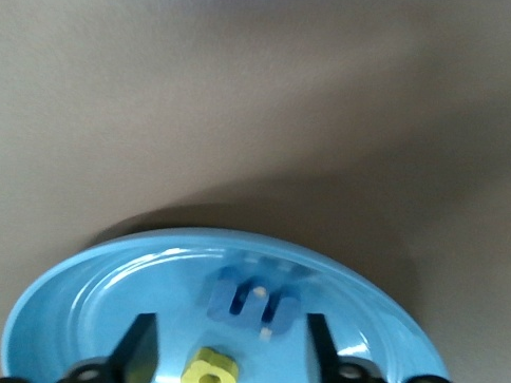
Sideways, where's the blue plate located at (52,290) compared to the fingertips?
About 0.072 m left.
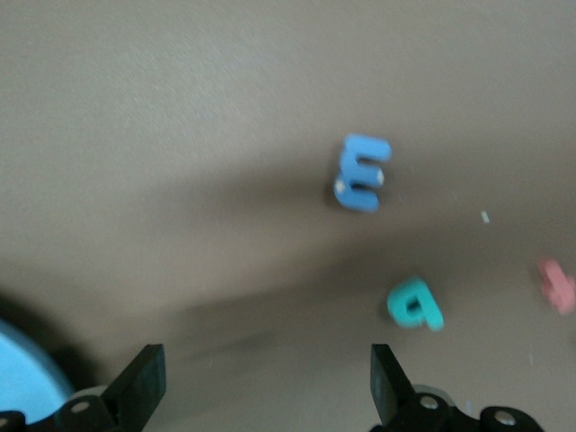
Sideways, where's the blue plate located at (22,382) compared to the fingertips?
About 0.138 m left.
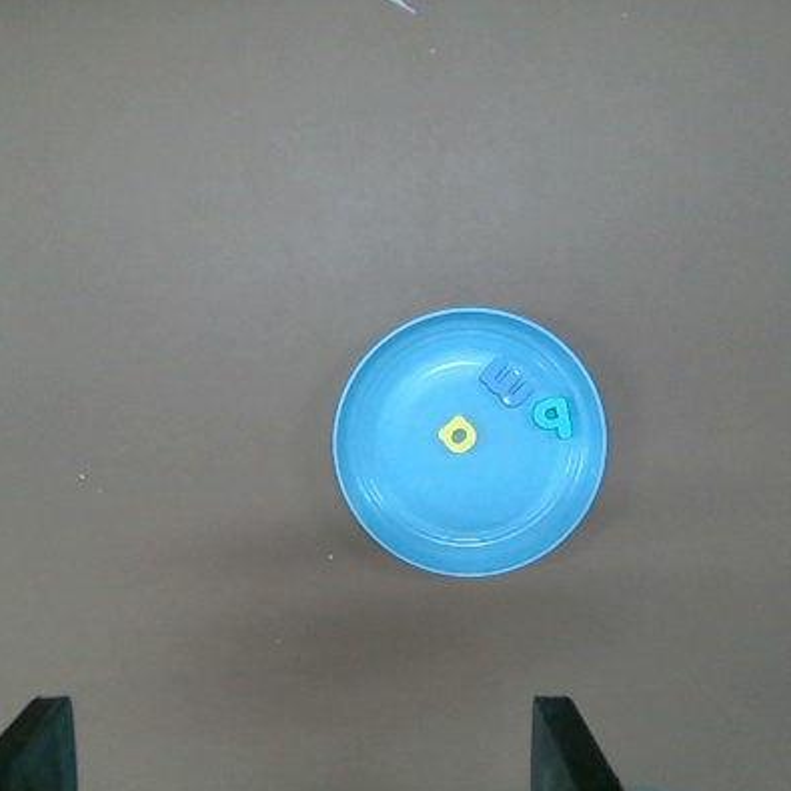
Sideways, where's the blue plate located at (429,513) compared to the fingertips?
About 0.066 m right.
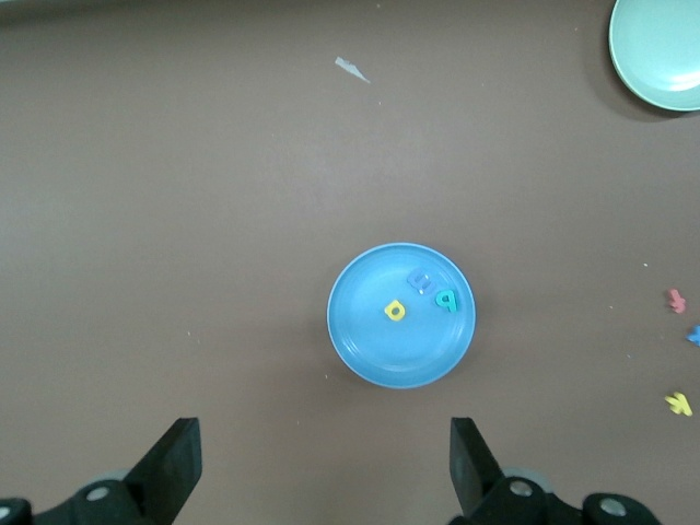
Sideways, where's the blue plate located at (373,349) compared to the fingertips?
About 0.037 m right.
